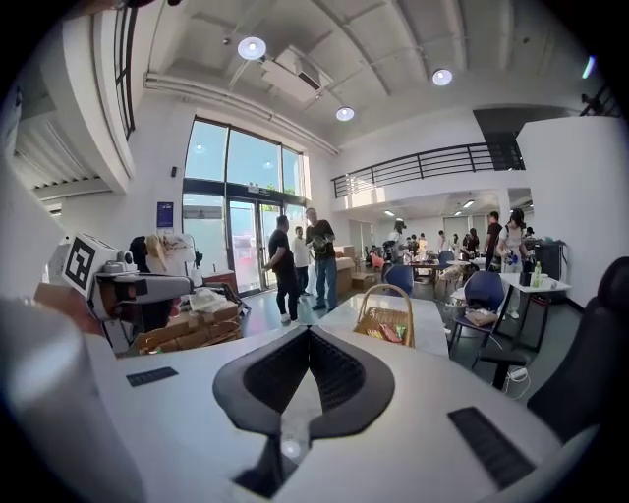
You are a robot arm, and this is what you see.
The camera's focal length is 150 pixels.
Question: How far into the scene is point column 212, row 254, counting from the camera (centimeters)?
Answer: 284.6cm.

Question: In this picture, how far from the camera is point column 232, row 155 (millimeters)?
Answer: It's about 3017mm away.

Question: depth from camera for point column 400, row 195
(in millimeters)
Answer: The camera is 3809mm from point column 400, row 195.

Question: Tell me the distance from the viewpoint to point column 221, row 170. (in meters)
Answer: It's 2.876m away.

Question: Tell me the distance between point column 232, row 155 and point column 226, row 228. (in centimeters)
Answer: Around 184.0cm.

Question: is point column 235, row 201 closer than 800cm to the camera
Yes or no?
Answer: yes

